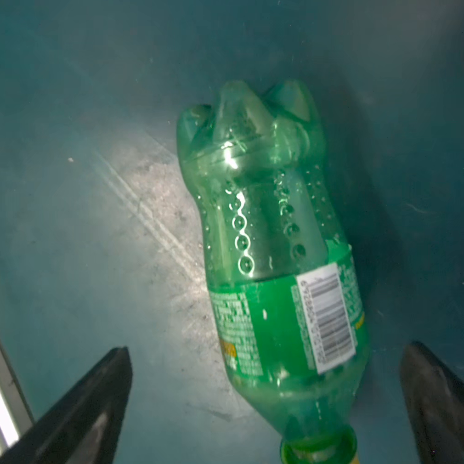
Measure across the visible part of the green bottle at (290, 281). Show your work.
True size ≈ 5.4 cm
Edges: (211, 300), (353, 268)
Size in the image = √((353 - 211)² + (300 - 268)²) = 146 px
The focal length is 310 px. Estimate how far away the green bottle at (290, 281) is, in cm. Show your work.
Distance from the camera = focal length · true size / size in the image = 310 · 5.4 / 146 = 11.5 cm
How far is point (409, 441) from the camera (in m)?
0.154
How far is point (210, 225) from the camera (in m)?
0.116
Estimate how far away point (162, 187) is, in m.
0.175
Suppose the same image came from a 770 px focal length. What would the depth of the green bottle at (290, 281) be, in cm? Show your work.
Distance from the camera = focal length · true size / size in the image = 770 · 5.4 / 146 = 28.5 cm
